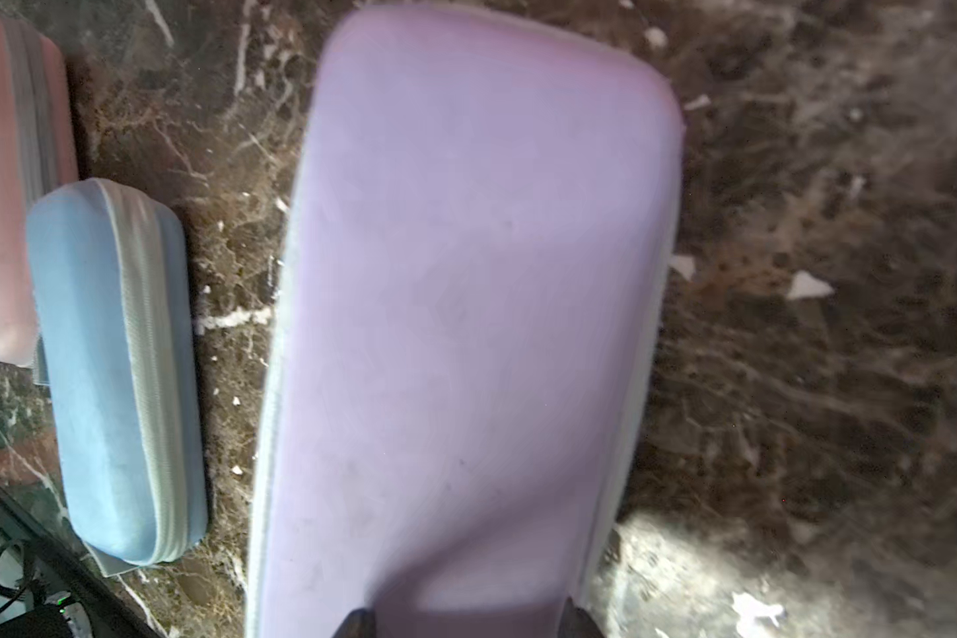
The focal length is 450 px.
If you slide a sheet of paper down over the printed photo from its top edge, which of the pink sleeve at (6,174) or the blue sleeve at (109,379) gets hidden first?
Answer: the pink sleeve
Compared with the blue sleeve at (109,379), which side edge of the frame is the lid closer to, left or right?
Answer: right
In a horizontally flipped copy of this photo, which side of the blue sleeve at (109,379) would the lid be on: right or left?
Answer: left
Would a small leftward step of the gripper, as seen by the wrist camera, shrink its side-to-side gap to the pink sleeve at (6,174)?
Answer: yes
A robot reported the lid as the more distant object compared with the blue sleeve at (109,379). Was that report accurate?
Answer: no
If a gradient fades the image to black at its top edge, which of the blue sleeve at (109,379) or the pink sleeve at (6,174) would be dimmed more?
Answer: the pink sleeve
